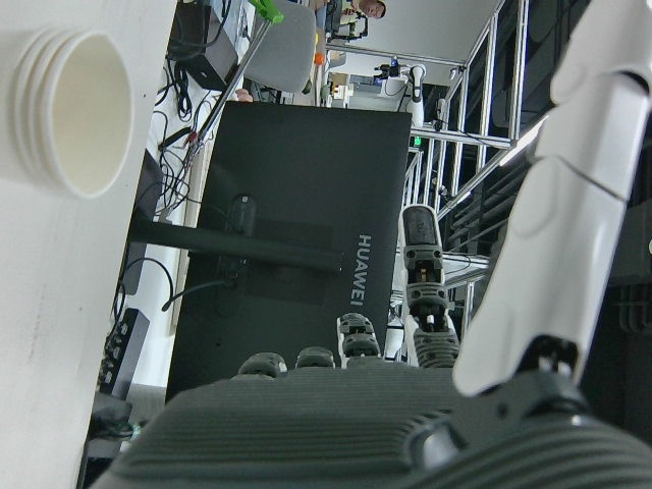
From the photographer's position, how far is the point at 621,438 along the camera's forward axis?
71mm

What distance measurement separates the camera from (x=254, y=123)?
77.5cm

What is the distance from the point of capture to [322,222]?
724 mm

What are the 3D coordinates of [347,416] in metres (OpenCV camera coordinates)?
(0.004, 0.032, 0.090)

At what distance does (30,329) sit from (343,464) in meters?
0.411

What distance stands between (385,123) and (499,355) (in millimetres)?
686

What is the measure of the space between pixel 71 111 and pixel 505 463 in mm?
245

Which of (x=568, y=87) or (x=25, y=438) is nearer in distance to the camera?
(x=568, y=87)

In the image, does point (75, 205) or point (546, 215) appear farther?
point (75, 205)

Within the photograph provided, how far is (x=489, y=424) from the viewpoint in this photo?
0.254ft

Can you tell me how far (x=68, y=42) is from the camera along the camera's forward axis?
20.0cm

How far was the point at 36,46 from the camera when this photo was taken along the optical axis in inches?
7.73

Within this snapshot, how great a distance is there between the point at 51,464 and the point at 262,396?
48.0 cm

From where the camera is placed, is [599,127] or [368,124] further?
[368,124]

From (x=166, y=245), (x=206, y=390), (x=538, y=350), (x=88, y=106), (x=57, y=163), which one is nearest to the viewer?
(x=538, y=350)

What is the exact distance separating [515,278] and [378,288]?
2.021ft

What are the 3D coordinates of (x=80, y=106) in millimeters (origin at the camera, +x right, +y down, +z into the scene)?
(-124, -71, 237)

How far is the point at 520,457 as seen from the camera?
0.234 ft

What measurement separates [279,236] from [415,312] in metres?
0.536

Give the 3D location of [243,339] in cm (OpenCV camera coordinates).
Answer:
(-12.6, 13.8, 71.2)

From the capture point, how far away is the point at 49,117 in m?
0.193

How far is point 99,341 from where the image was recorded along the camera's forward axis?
52.4 cm

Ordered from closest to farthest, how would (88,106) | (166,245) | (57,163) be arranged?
(57,163), (88,106), (166,245)
